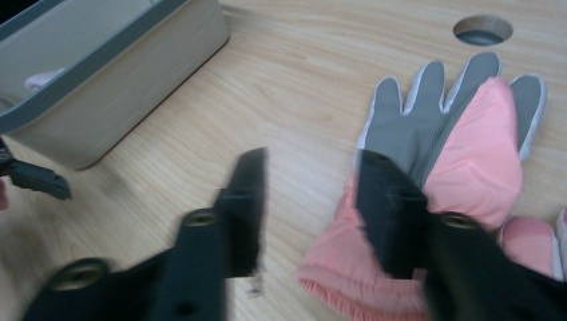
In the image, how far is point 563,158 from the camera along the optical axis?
0.195 metres

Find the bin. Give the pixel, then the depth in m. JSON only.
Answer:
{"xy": [122, 74], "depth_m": 0.275}

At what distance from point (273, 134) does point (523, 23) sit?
0.259m

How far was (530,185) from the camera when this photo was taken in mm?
191

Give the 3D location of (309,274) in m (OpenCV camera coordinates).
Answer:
(0.015, 0.063, 0.161)

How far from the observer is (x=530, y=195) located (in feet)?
0.613

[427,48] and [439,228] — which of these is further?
[427,48]

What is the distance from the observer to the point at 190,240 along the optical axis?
65 millimetres

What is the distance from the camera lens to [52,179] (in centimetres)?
20.9

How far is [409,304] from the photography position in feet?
0.394

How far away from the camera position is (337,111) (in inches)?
10.40

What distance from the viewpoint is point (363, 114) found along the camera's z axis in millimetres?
256

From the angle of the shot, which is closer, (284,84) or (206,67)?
(284,84)

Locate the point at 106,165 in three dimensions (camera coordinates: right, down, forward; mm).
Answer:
(-179, 4, 293)

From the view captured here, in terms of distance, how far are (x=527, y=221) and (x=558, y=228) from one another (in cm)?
1.3

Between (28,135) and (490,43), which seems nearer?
(28,135)

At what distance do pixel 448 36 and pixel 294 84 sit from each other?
0.159 m

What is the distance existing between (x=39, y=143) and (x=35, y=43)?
19.0 centimetres
